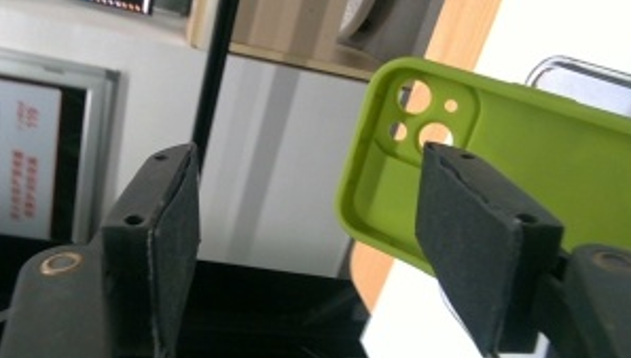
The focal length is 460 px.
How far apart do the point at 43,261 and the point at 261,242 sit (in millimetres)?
1492

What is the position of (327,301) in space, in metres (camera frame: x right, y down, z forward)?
(0.029, 0.361, 1.391)

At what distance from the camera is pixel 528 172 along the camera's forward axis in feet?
0.55

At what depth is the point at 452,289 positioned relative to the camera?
0.09 m

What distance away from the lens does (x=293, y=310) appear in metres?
1.37

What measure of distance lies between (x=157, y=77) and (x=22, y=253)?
0.57m

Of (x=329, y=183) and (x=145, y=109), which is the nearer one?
(x=145, y=109)

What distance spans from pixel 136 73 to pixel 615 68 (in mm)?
1162

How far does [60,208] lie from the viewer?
4.141 ft

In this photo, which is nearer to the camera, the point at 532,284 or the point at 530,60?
the point at 532,284

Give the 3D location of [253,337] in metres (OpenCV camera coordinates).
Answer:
(-0.172, 0.426, 1.249)

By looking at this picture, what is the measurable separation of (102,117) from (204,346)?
673 mm

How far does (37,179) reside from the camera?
3.966 feet

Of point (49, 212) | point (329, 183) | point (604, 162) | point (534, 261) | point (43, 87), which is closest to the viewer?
point (534, 261)

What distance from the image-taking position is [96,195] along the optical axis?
128.2 centimetres

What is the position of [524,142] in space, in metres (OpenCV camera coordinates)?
(0.071, -0.013, 0.166)

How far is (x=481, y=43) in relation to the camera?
323mm

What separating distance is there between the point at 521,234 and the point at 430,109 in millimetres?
114

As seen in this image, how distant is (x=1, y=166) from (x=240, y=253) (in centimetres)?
76.3

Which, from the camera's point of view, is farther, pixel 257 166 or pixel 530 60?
pixel 257 166

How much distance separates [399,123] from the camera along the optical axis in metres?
0.19

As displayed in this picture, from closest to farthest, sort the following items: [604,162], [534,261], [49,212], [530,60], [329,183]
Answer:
[534,261]
[604,162]
[530,60]
[49,212]
[329,183]

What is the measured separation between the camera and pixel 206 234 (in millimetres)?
1466
